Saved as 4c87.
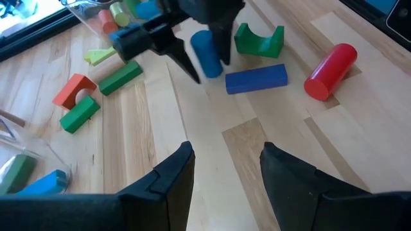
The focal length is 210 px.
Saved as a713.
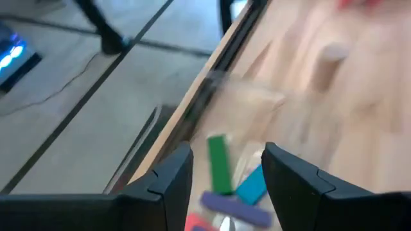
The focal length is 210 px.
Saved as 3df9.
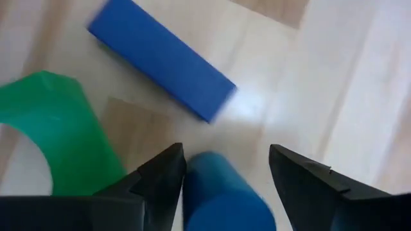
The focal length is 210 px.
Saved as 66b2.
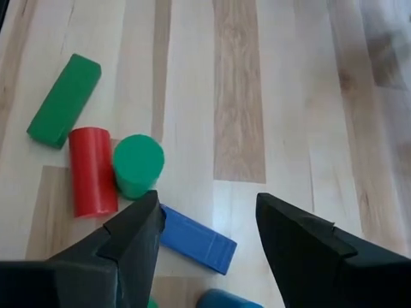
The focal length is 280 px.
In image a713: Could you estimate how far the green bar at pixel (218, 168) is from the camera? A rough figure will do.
25 cm
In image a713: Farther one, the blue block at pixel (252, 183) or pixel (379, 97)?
Pixel (379, 97)
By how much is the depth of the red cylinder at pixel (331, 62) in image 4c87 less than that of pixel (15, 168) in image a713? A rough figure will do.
117 cm
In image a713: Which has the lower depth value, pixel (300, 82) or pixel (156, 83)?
Pixel (300, 82)
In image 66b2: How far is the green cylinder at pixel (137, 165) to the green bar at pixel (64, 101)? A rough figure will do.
9 cm
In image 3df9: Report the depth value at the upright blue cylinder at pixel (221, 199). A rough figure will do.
6 cm
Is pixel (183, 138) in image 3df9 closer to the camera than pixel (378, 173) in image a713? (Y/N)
Y
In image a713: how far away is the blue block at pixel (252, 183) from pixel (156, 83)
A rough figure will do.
147 cm
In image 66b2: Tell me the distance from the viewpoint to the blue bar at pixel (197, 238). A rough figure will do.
20 cm
